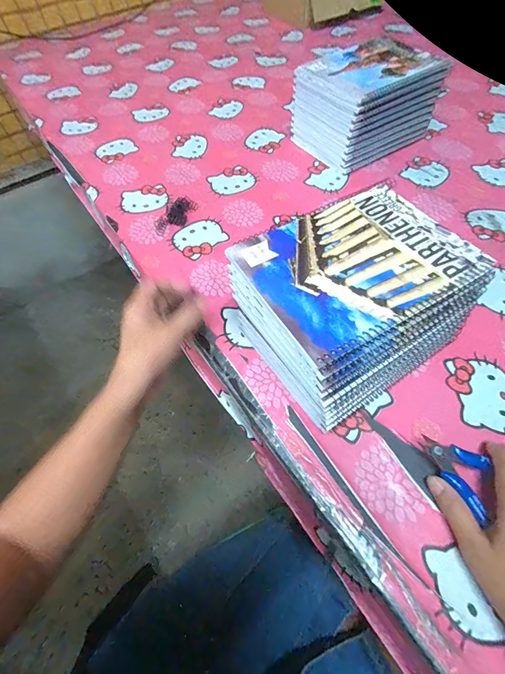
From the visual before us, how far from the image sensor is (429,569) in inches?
10.55

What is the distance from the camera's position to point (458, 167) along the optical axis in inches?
22.25

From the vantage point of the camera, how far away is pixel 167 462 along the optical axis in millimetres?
1128

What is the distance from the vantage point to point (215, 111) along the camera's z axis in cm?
70.1

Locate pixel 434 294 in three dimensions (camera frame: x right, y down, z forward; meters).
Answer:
(0.155, -0.036, 0.274)

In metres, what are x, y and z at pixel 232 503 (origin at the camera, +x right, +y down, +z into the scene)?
(-0.067, 0.544, 1.054)

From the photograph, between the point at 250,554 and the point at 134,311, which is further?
the point at 250,554

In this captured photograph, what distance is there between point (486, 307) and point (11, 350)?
1.856 m

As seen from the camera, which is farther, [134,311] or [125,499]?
[125,499]

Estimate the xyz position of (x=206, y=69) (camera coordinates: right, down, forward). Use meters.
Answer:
(-0.116, -0.680, 0.822)

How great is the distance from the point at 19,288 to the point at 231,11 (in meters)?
1.380

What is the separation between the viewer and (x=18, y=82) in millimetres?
799

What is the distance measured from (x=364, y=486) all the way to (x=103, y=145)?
0.742m

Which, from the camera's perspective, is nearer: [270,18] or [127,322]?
[127,322]

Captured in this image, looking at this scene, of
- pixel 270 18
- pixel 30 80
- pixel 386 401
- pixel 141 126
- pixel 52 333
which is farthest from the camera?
pixel 52 333

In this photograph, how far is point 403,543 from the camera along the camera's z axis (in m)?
0.278

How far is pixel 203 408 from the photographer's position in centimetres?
118.7

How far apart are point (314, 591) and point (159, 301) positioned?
38.0cm

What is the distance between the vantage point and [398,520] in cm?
28.7

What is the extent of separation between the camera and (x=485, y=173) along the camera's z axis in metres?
0.552

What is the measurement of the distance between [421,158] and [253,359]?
0.502m

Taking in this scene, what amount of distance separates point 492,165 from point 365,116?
0.845 ft

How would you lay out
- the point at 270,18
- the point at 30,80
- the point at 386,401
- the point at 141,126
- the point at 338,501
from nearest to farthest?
the point at 338,501, the point at 386,401, the point at 141,126, the point at 30,80, the point at 270,18
